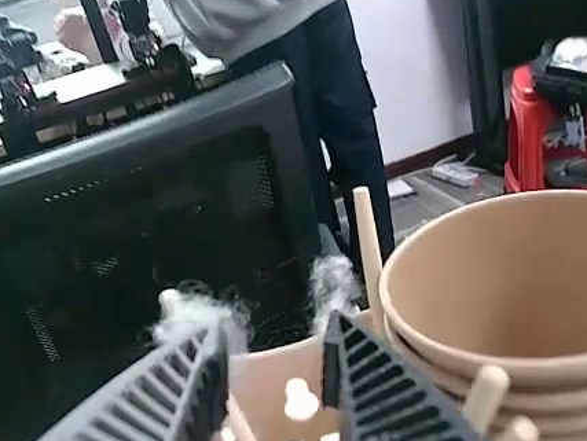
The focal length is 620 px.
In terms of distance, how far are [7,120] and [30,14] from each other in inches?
39.04

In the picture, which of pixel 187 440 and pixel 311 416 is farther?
pixel 311 416

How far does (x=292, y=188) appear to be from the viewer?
1.675ft

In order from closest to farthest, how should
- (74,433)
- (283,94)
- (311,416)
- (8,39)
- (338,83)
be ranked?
(74,433) → (311,416) → (283,94) → (8,39) → (338,83)

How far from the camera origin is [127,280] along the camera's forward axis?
55.3 centimetres

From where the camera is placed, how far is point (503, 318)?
19.9 centimetres

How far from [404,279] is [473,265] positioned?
26 millimetres

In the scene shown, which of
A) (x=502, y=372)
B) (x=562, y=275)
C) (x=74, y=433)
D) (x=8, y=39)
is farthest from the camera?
(x=8, y=39)

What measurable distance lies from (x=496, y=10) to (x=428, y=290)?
82.04 inches

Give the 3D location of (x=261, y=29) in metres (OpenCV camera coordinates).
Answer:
(-0.063, -0.382, 1.237)

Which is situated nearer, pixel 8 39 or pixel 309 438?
pixel 309 438

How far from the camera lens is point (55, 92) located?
126.1 centimetres

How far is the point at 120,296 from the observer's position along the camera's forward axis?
561 mm

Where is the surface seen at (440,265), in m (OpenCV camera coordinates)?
(0.045, 0.014, 0.192)

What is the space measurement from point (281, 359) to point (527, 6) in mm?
2156

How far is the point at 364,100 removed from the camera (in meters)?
1.410

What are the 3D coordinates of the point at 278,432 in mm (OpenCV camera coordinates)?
(-5, 75, 221)

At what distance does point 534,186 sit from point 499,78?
1.754 feet

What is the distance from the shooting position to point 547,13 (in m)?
2.110

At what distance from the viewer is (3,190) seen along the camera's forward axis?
438 mm

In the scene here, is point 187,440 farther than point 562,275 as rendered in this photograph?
No

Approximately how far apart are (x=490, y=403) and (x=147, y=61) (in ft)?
4.044

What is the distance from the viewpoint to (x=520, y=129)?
1.743 meters
